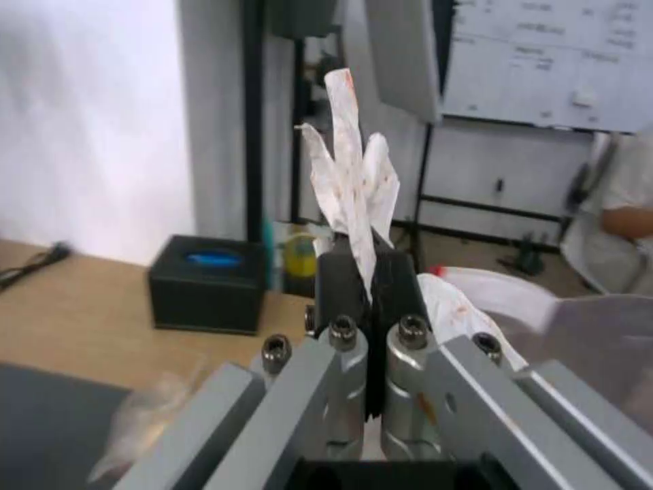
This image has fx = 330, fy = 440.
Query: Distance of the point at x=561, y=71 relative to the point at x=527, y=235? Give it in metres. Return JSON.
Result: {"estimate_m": 0.99}
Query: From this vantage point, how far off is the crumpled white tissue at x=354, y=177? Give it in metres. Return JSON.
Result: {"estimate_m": 0.13}
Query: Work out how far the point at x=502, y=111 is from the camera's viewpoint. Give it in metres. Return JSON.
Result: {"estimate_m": 2.47}
